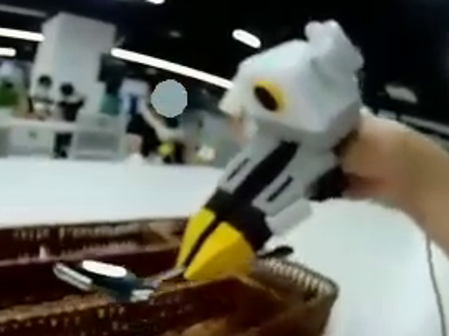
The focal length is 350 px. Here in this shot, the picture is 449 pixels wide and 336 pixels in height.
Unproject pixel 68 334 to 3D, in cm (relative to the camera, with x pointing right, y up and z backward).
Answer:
(-10.8, -11.6, -20.8)

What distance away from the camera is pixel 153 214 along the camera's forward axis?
2.093 ft

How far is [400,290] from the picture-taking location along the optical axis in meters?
0.50

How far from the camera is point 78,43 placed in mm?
3571

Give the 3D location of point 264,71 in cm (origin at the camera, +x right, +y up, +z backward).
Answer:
(2.8, 6.6, -23.4)

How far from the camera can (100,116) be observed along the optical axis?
9.200 ft

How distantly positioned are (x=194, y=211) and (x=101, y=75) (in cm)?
351.6

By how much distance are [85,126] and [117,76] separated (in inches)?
54.48

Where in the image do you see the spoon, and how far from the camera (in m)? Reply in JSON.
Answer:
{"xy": [103, 280], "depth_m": 0.192}

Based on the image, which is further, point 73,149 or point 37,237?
point 73,149

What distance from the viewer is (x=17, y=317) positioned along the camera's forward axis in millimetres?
177

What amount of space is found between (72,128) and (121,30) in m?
1.77

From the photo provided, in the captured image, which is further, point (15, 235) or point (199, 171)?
point (199, 171)

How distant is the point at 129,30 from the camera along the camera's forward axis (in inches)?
151.81

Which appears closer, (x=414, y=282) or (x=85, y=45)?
(x=414, y=282)

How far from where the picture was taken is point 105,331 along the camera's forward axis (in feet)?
0.76

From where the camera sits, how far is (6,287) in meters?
0.24

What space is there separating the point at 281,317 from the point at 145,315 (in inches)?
4.29
